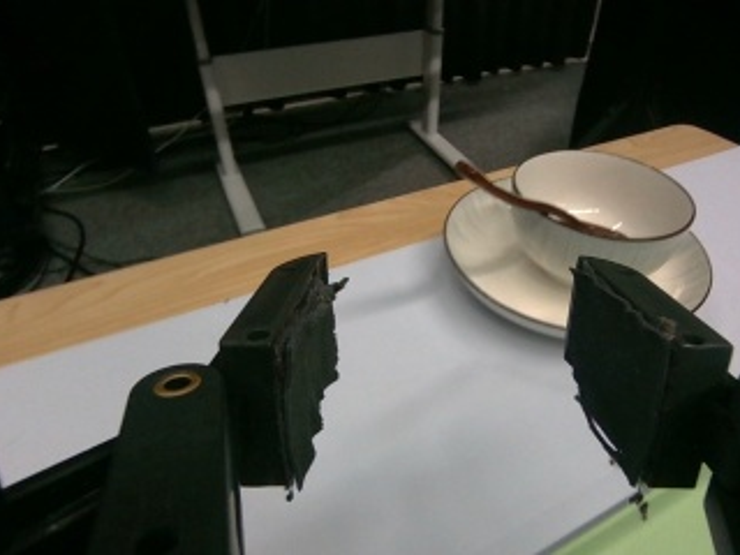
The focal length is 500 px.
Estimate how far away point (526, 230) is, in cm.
32.7
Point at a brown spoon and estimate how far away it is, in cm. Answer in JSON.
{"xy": [549, 211], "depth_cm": 30.3}
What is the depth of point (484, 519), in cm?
23.7
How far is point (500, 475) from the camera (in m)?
0.254
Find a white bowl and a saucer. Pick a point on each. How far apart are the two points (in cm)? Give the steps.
White bowl: at (618, 193), depth: about 36.5 cm
Saucer: at (507, 283), depth: about 35.3 cm
Difference in the image plane: about 10.6 cm
Depth difference = 36.5 - 35.3 = 1.2 cm
Distance = sqrt(difference in the image plane^2 + depth difference^2) = sqrt(10.6^2 + 1.2^2) = 10.7 cm
